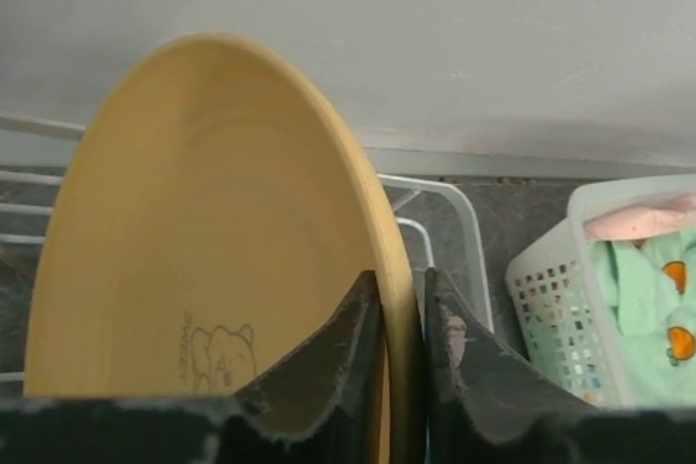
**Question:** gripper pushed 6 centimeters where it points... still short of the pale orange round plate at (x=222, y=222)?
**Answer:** No.

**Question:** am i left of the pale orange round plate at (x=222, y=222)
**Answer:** No.

